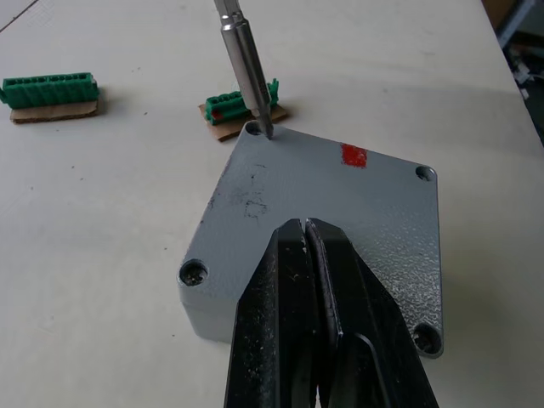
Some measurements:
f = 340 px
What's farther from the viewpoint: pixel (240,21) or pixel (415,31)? Pixel (415,31) is more distant.
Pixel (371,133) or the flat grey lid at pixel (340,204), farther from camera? The more distant is pixel (371,133).
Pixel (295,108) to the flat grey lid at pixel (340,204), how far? About 12.9 cm.
